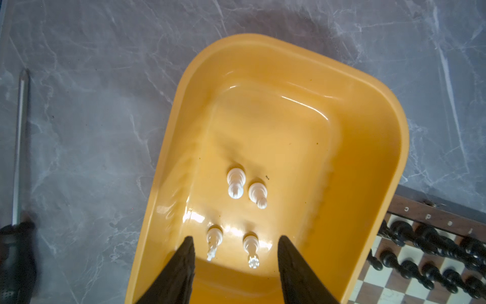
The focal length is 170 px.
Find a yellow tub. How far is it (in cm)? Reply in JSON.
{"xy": [277, 112], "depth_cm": 17.6}
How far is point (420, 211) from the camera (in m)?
0.180
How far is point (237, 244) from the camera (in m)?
0.195
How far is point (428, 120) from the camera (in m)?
0.182
